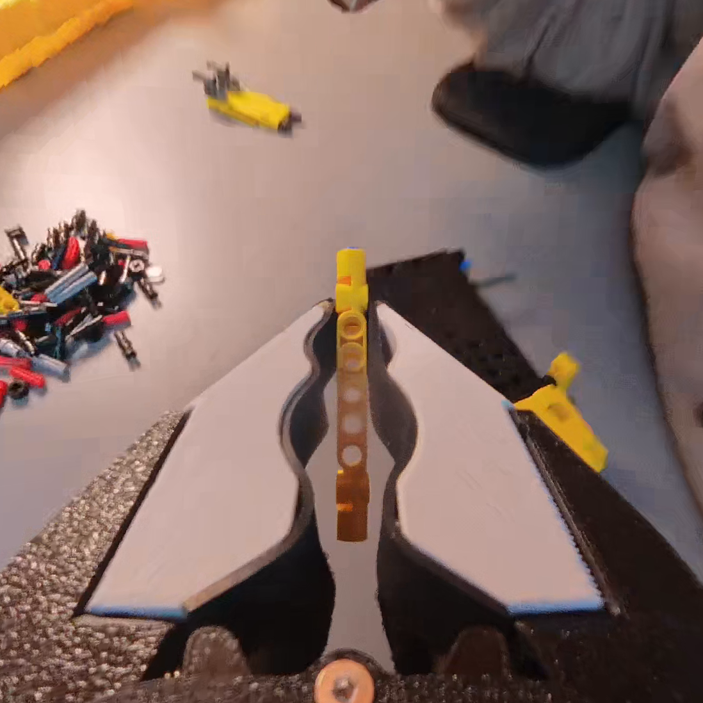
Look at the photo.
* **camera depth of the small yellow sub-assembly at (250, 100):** 0.374 m
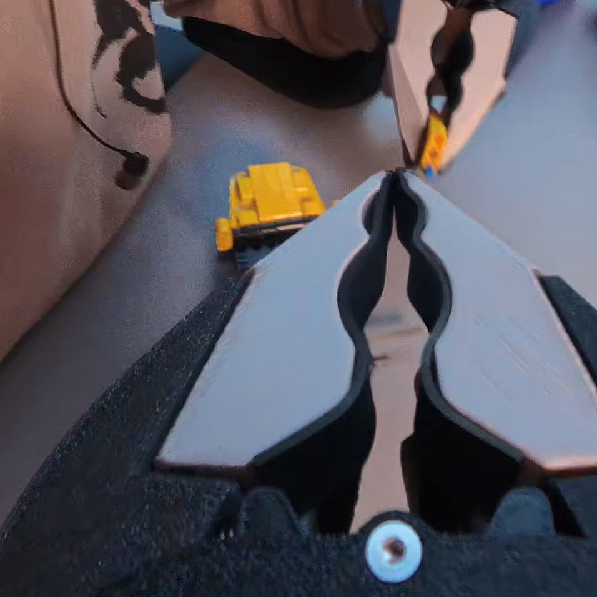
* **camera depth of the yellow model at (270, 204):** 0.291 m
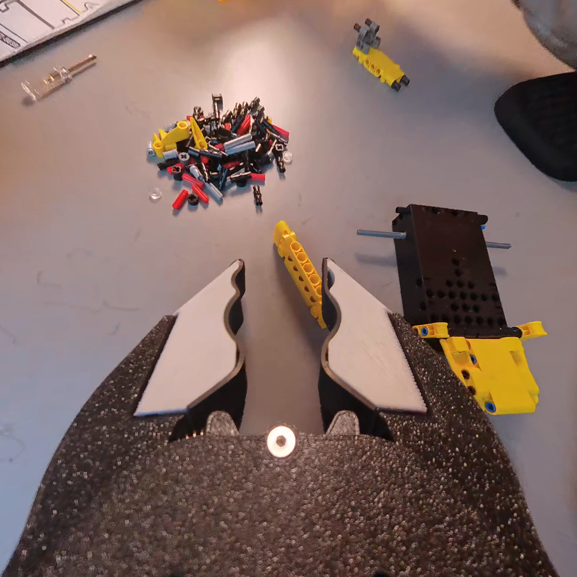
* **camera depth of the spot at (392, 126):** 0.235 m
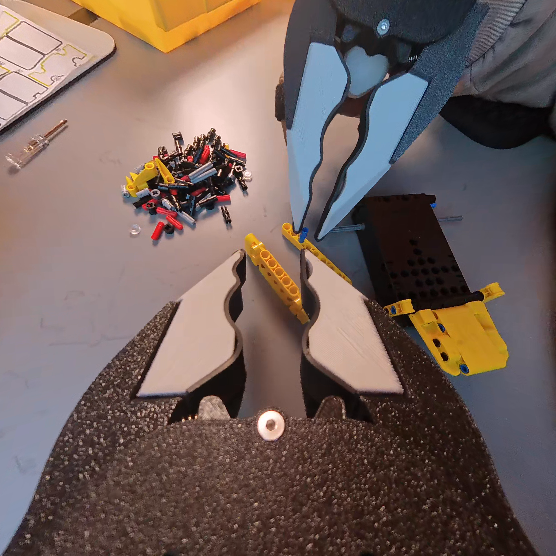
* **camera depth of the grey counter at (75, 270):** 0.169 m
